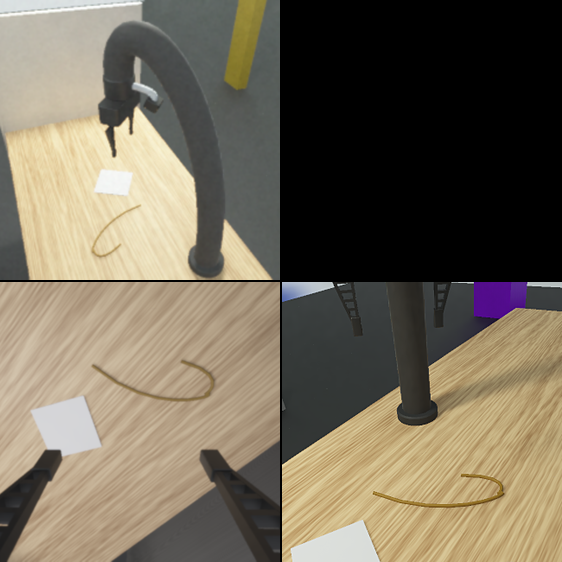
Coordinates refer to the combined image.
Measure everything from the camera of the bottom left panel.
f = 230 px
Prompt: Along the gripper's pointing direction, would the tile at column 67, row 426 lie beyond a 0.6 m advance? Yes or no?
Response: no

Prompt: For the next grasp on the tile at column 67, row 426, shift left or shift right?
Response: left

